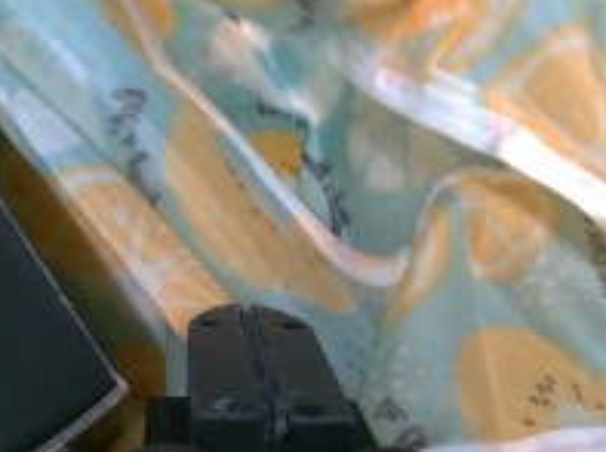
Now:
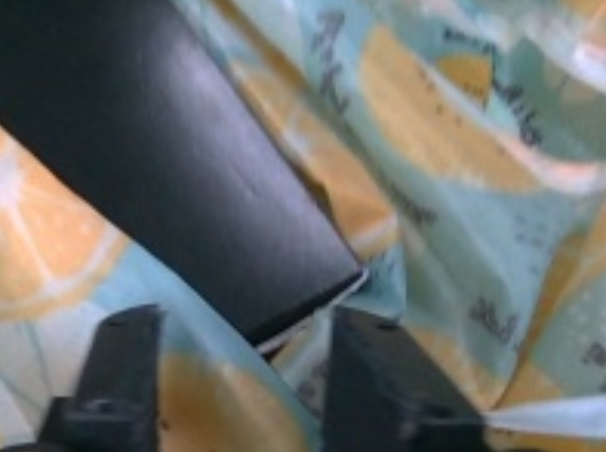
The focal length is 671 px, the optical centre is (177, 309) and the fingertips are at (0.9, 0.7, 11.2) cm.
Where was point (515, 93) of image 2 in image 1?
[324, 169]
